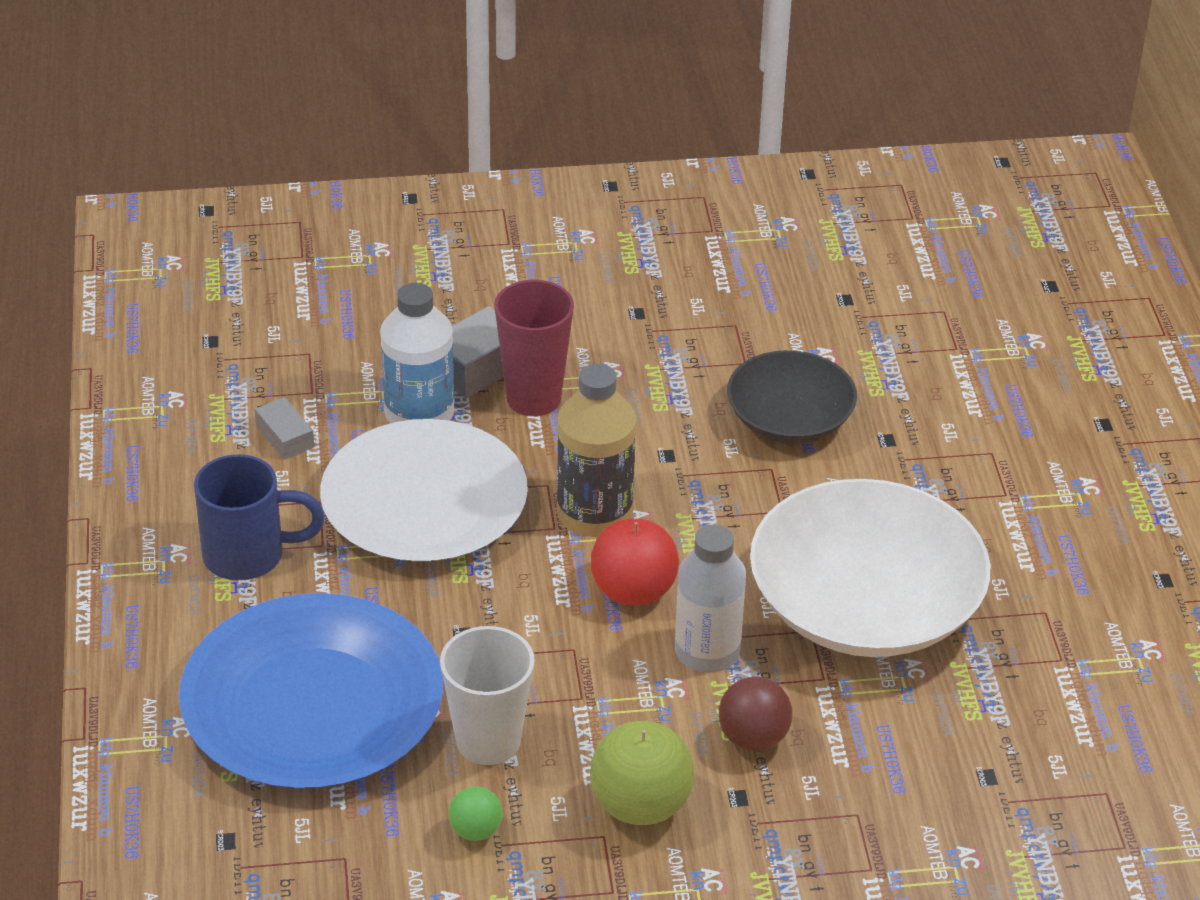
Query: How much distance separates the camera from the ball located at x=755, y=713 in m?
Result: roughly 2.09 metres
Query: Calculate the distance from the bowl located at x=870, y=566 to the bottle located at x=595, y=454. I need it in m.
Result: roughly 0.25 metres
Query: I'd like the distance from the camera to the point at x=55, y=402. I need it in m.
Result: roughly 3.42 metres
Query: Find the depth of the bowl located at x=870, y=566. I need it in m.
Result: roughly 2.27 metres
Query: Which one is deeper in the image, the bottle located at x=595, y=454 or the point at x=1055, y=184?
Result: the point at x=1055, y=184
